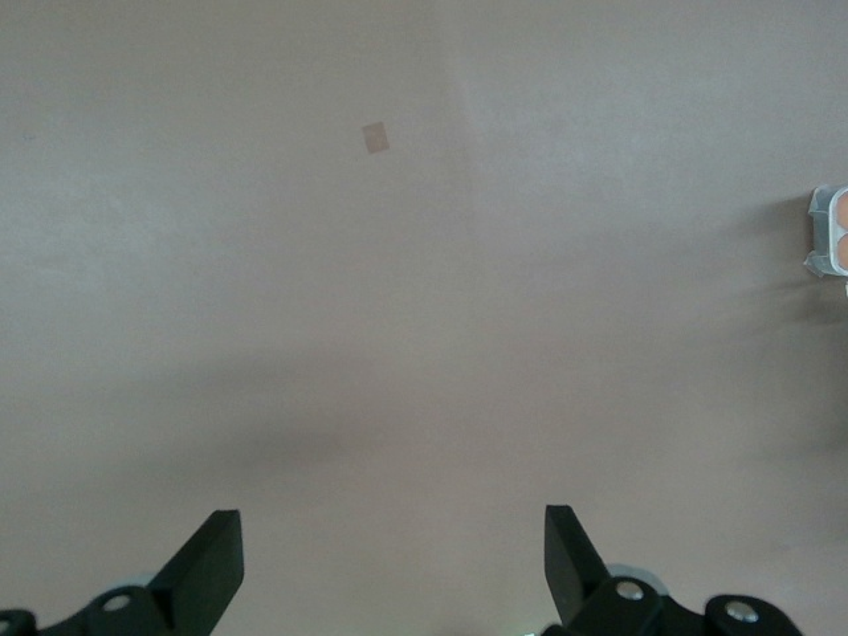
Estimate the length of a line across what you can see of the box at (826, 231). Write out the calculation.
True span ≈ 9.7 cm
Edges: (826, 186), (826, 273)
Span in the image = 273 − 186 = 87 px
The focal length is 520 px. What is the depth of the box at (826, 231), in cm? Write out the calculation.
Depth = focal length × true span / span in the image = 520 × 9.7 / 87 = 58.0 cm
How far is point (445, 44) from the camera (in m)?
0.55
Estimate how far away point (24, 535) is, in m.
0.62
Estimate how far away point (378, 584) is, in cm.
64.6
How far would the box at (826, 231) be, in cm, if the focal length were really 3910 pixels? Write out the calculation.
Depth = focal length × true span / span in the image = 3910 × 9.7 / 87 = 435.9 cm
